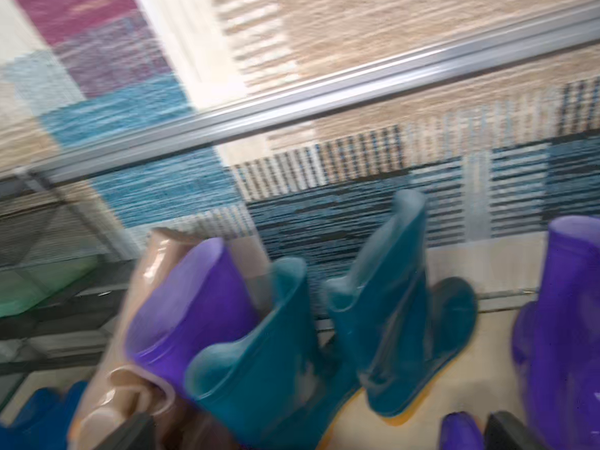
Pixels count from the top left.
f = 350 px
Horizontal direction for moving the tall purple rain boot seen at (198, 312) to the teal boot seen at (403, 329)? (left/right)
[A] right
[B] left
[A] right
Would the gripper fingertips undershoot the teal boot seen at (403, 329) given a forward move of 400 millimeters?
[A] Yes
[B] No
[B] No
